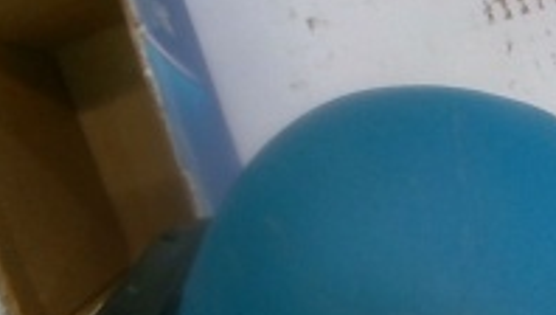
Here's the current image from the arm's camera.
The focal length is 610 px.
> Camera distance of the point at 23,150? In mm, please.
339
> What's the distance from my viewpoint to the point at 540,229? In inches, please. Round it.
3
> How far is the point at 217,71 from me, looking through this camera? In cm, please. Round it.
43
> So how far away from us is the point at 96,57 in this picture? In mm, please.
430
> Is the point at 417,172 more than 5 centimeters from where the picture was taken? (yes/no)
yes
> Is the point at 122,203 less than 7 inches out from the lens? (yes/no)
no
